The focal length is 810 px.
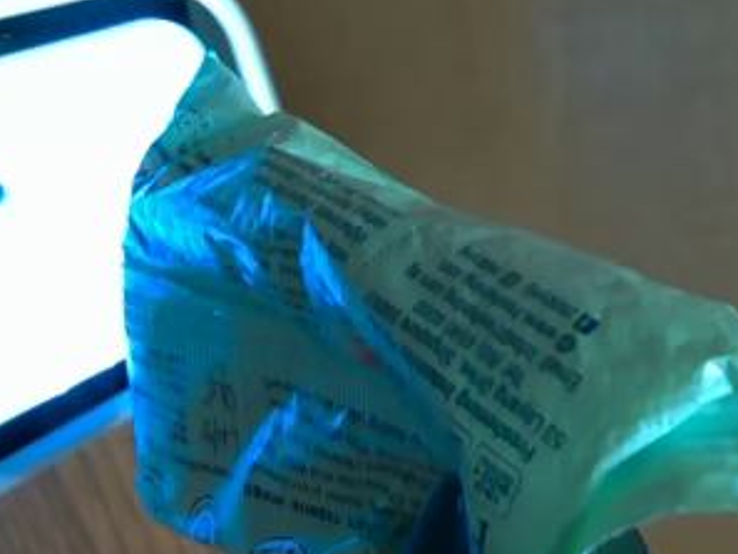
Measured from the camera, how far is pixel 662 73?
20.0 cm

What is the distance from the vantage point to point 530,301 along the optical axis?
8.2 cm

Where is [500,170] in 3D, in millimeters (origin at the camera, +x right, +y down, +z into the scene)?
(39, -32, 237)

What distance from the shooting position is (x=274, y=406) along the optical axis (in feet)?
0.355

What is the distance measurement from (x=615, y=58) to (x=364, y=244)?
5.51 inches

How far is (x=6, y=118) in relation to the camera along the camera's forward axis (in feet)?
0.499

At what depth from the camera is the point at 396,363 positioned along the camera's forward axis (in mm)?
89

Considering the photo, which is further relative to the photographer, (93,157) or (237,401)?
(93,157)

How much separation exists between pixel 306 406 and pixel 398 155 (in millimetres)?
160

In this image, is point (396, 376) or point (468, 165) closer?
point (396, 376)

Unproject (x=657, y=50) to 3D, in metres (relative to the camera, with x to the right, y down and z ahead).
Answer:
(0.075, -0.059, 0.198)

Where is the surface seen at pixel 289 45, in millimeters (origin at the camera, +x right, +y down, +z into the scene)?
(-24, -73, 261)

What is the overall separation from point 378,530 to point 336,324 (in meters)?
0.026

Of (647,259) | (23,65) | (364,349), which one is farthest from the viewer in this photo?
(647,259)

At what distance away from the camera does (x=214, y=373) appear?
113mm

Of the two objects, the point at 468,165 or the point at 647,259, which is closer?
the point at 647,259

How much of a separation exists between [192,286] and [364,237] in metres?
0.028

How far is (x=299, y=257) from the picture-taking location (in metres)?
0.101

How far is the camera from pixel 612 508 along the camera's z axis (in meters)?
0.072

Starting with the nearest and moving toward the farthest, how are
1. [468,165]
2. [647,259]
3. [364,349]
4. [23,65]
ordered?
1. [364,349]
2. [23,65]
3. [647,259]
4. [468,165]

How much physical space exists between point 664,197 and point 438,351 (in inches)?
5.93

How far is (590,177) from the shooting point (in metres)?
0.222

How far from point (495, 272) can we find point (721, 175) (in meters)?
0.143
